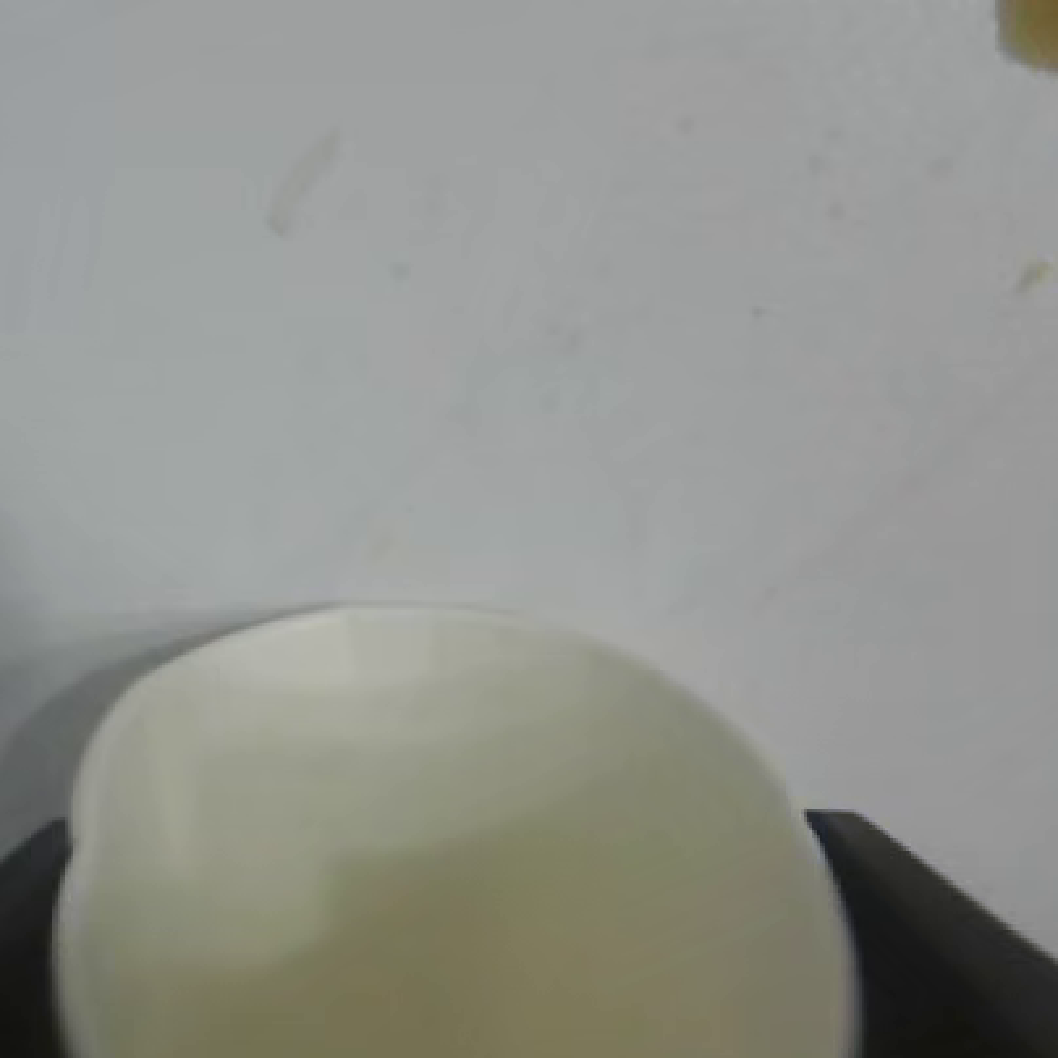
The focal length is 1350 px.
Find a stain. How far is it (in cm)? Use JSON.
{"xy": [320, 158], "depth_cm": 15.0}
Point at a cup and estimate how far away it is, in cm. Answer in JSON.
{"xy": [454, 957], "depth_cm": 15.2}
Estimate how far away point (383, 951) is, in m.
0.15
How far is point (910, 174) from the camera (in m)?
0.15
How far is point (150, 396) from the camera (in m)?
0.16
